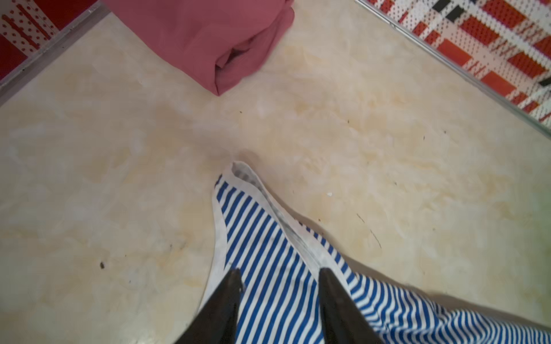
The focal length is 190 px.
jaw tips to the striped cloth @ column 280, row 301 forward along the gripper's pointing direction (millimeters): 55
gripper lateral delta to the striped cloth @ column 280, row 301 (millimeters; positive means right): 3
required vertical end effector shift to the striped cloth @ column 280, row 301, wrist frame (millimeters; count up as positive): -107
